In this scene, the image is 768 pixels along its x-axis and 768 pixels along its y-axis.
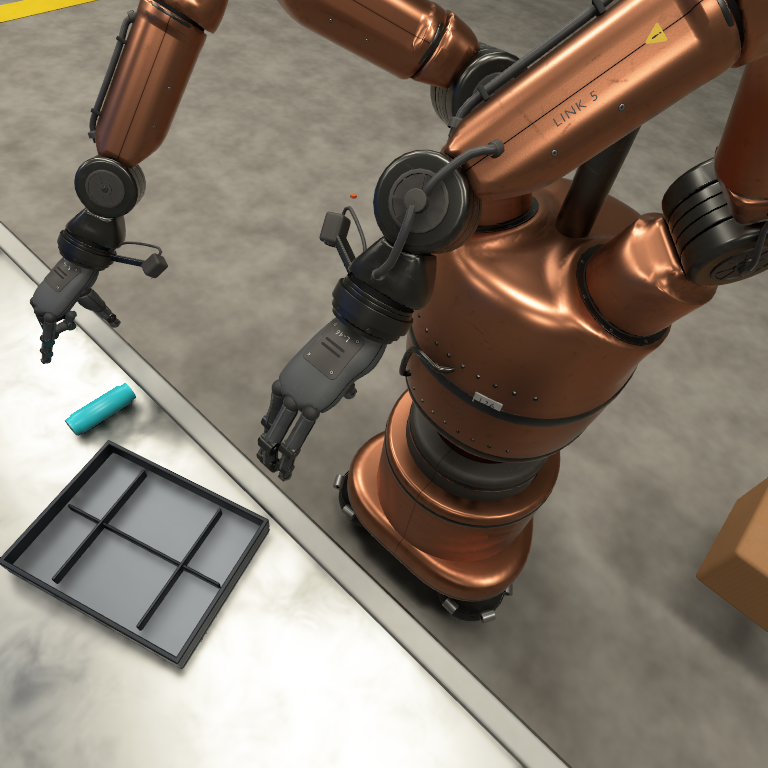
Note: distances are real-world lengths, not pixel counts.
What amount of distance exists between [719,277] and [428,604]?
116.2 centimetres

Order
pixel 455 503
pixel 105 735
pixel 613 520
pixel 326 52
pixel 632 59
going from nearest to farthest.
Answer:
pixel 632 59, pixel 105 735, pixel 455 503, pixel 613 520, pixel 326 52

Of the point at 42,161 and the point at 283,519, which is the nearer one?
the point at 283,519

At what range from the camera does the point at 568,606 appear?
5.126 ft

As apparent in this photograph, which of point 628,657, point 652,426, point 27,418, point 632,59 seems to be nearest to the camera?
point 632,59

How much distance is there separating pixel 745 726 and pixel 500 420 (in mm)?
1217

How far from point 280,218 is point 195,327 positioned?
683mm

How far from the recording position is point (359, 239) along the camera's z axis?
2.39m

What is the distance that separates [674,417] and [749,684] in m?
0.84

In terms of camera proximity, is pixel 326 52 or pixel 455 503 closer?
pixel 455 503

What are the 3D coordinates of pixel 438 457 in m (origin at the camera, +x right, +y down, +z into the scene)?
(0.108, 0.146, 1.138)

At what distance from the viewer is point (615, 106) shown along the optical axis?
1.132ft

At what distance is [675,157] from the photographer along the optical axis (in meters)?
3.07

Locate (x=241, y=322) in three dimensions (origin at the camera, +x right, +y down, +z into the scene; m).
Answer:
(-0.511, -0.220, 2.050)

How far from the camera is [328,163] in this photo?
269.8 centimetres

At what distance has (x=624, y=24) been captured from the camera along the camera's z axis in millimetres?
334

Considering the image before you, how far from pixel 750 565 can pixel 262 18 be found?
3856 mm

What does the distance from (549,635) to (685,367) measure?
119.0 cm

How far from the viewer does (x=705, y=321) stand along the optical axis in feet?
7.59

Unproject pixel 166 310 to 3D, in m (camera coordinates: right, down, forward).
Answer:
(-0.778, -0.263, 2.046)

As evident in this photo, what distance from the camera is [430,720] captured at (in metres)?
0.62

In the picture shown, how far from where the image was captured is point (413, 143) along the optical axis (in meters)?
2.88

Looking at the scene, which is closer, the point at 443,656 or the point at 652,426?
the point at 443,656
